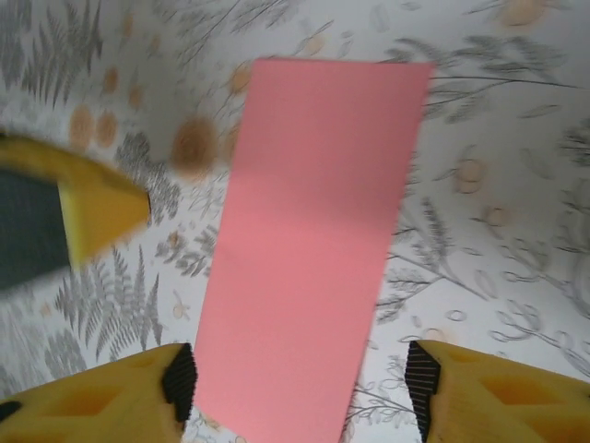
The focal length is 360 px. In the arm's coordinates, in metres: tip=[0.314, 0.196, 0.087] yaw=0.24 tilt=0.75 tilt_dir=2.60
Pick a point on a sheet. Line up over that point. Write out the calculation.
Sheet: at (309, 240)
Spot straight below the gripper: (396, 310)
Gap right in the image ≈ -0.043 m
Gap up in the image ≈ 0.031 m
Image right, in the arm's axes = (cos(yaw), sin(yaw)) = (cos(0.24), sin(0.24)) = (0.971, 0.238)
Image up, in the arm's axes = (-sin(yaw), cos(yaw)) = (-0.238, 0.971)
Move = gap right * image right + gap up * image up = -0.043 * (0.971, 0.238) + 0.031 * (-0.238, 0.971) = (-0.049, 0.020) m
Goal = tip + move = (0.314, 0.196) + (-0.049, 0.020) = (0.265, 0.216) m
Distance to move = sqrt((-0.049)^2 + 0.020^2) = 0.053 m
Already lined up (within 0.02 m)? 0.053 >= 0.02, so no
